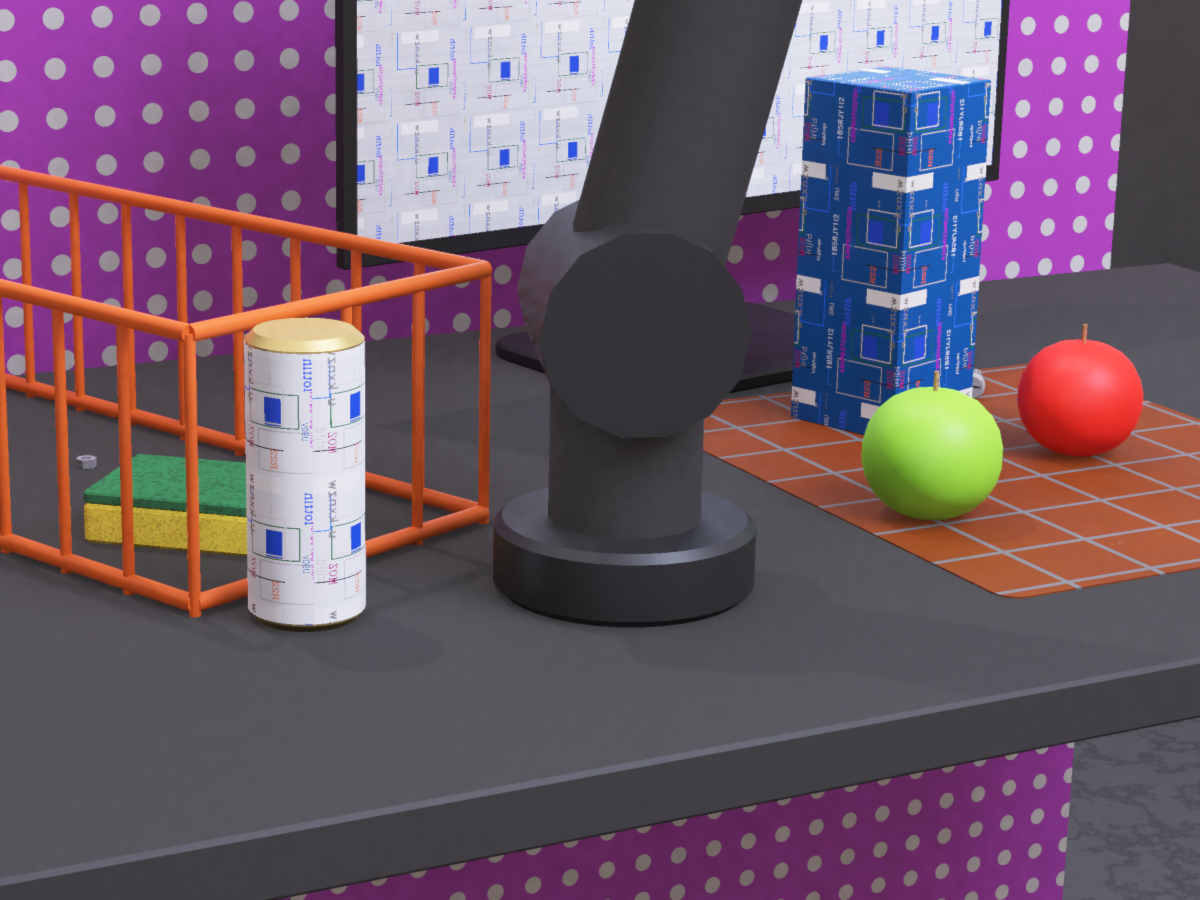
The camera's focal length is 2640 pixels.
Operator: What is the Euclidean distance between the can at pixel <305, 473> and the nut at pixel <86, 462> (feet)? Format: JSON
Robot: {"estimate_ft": 1}
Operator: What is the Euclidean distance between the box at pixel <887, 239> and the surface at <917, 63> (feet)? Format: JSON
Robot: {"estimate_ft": 1}
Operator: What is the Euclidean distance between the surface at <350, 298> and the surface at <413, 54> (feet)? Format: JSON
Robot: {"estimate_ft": 1}
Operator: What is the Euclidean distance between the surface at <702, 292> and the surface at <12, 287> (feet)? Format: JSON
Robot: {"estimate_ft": 1}
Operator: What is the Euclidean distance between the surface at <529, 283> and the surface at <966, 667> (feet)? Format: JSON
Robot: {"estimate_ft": 1}
